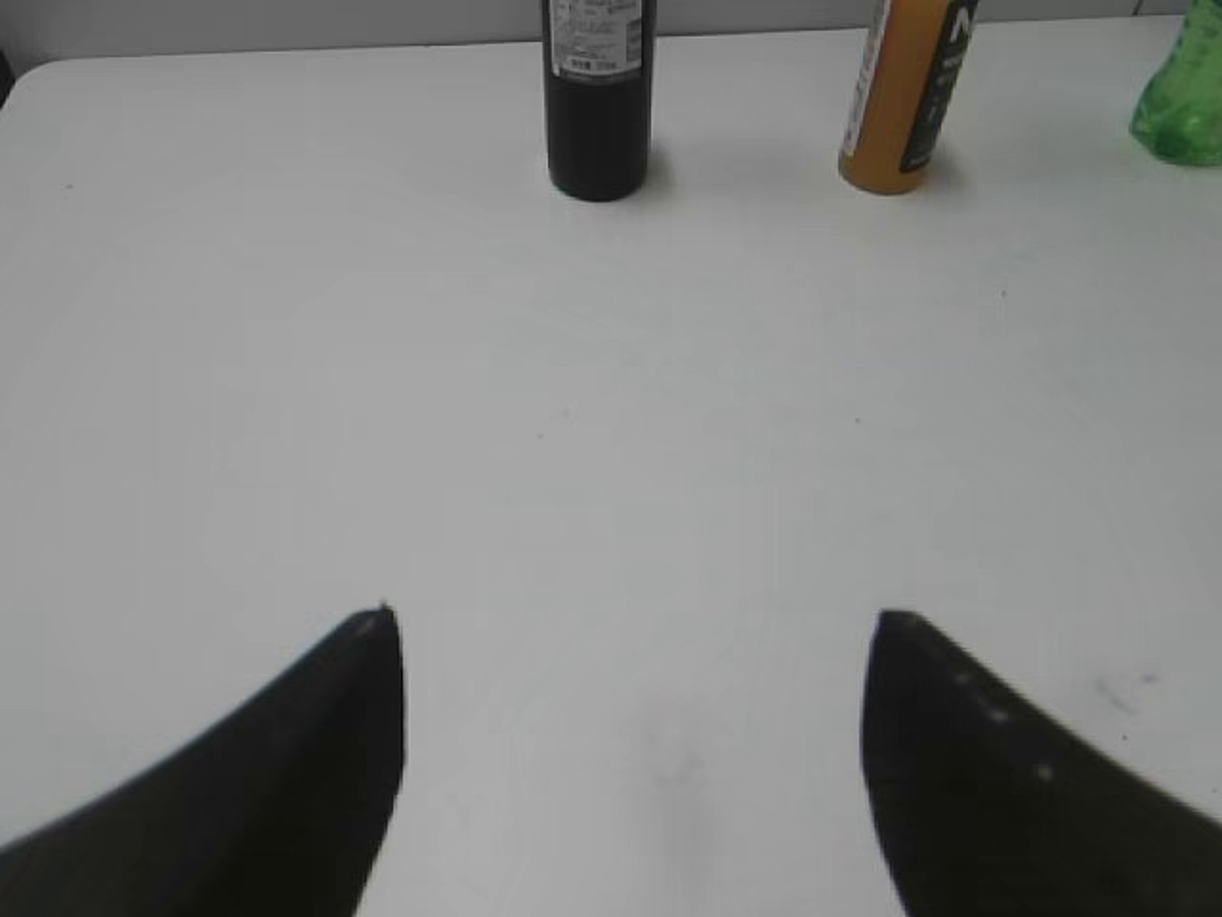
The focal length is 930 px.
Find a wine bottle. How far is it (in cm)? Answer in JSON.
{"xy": [598, 98], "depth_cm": 51.4}
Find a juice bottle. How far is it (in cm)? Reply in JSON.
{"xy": [915, 98], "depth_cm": 52.5}
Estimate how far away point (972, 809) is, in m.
0.089
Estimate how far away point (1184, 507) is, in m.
0.430
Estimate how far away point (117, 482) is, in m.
0.423
